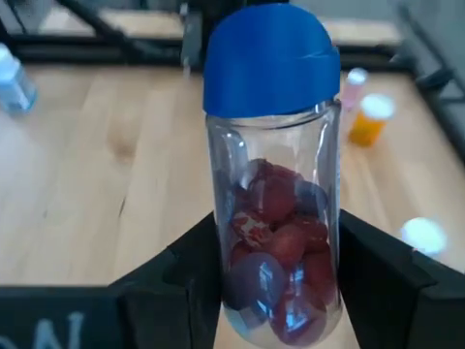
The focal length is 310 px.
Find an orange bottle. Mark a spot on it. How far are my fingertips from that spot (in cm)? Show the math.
Where the fingertips would meet: at (276, 226), depth ≈ 10.9 cm
Orange bottle: at (377, 106), depth ≈ 43.3 cm
Forward = object depth − fingertip depth = 43.3 − 10.9 = 32.4 cm
Right of the fingertips ≈ 17.2 cm
Down from the fingertips ≈ -11.1 cm
Straight-line distance = √(forward² + right² + down²) = √(32.4² + 17.2² + (-11.1)²) = 38.3 cm
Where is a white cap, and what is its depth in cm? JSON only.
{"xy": [424, 237], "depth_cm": 29.7}
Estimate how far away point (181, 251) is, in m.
0.073
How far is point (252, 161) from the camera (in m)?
0.078
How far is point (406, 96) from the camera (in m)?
0.558
